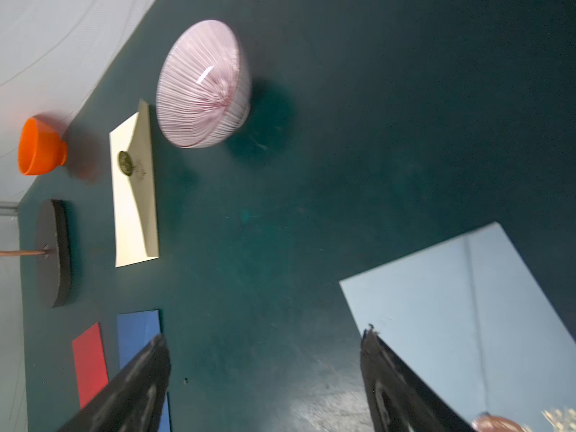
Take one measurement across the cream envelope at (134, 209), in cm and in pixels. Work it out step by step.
Actual span ≈ 22.7 cm
Endpoints: (130, 116), (137, 262)
Span in the image = √((137 - 130)² + (262 - 116)²) = 146 px
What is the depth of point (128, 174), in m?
0.305
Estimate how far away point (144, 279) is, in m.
0.352
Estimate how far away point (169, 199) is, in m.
0.334
